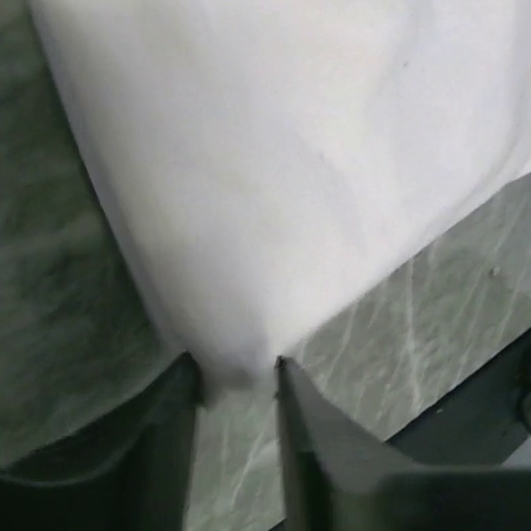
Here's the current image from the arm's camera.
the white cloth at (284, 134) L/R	right
